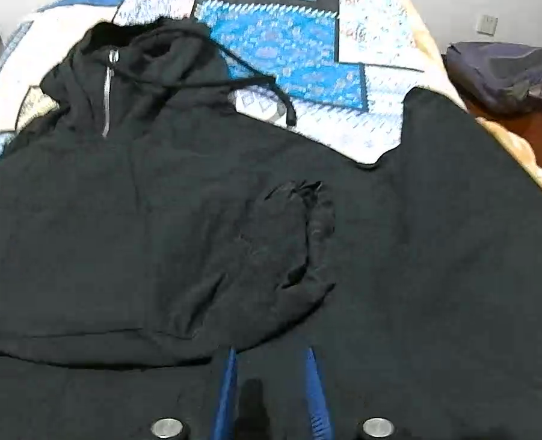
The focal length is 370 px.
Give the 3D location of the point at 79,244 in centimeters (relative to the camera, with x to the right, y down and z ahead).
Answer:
(-13.7, 1.4, 23.8)

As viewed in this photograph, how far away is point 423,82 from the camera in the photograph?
16.78 inches

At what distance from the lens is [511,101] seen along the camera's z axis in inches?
43.78

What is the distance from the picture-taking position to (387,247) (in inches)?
8.07

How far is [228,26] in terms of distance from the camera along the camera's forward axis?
20.23 inches

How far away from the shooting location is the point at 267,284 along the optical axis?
0.670ft

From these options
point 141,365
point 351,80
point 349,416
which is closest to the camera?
point 349,416

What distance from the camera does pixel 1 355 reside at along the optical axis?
0.604ft

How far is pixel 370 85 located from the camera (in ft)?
1.377

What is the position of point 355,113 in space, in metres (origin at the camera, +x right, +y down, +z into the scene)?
(0.089, -0.114, 0.374)

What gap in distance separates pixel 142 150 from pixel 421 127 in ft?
0.697

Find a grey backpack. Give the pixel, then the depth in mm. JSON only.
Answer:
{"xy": [503, 71], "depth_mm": 1084}

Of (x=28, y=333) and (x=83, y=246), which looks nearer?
(x=28, y=333)

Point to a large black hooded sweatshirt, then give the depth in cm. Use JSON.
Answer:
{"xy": [218, 242], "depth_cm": 23.1}

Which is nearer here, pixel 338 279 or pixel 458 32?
pixel 338 279

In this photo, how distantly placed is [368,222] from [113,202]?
0.182 meters

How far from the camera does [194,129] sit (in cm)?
30.1

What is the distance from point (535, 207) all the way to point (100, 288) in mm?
296

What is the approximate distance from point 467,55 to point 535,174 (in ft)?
3.816
